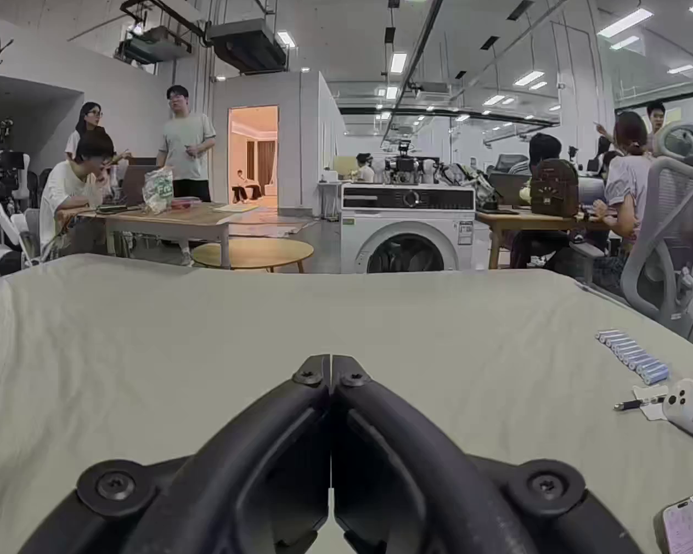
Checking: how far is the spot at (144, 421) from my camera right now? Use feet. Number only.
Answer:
1
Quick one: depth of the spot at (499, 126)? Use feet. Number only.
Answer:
22
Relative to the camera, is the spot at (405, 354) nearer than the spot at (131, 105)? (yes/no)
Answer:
Yes
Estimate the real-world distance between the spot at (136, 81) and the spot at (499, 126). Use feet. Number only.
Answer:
27
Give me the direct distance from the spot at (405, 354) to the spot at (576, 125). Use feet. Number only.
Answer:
22
